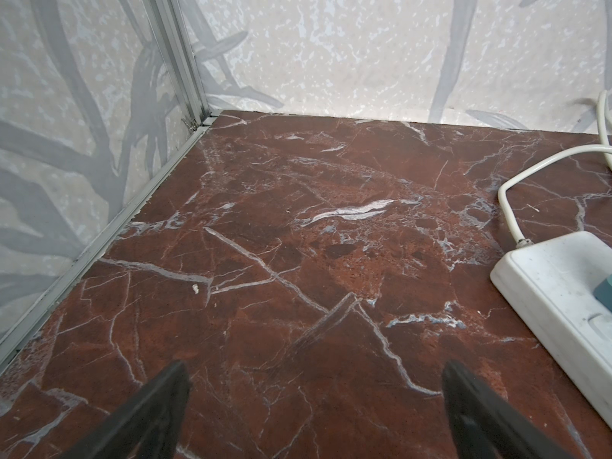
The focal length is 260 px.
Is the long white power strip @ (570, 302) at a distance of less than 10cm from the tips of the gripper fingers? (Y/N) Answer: N.
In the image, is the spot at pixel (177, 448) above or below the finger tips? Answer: Below.
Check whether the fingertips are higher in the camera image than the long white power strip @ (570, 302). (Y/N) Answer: N.
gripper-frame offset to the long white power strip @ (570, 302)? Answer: 16.4cm right, then 2.6cm down, then 6.4cm forward.
